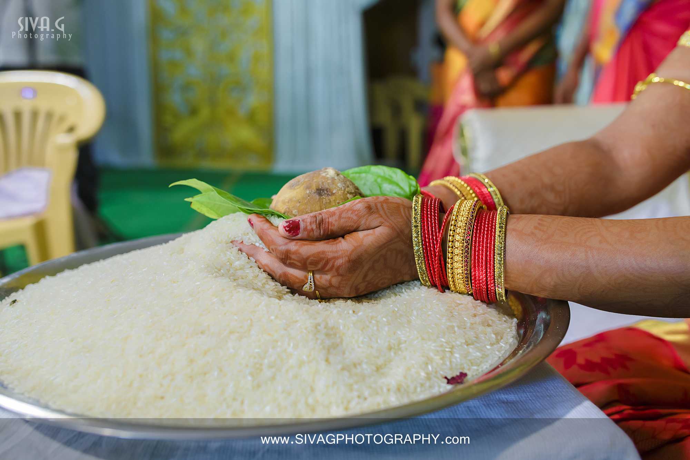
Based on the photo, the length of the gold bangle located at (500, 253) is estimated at 6.8cm.
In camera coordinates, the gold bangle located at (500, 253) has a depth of 54.1cm.
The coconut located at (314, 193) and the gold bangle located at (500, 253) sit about 14.9cm from each other.
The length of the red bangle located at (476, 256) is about 6.4cm.
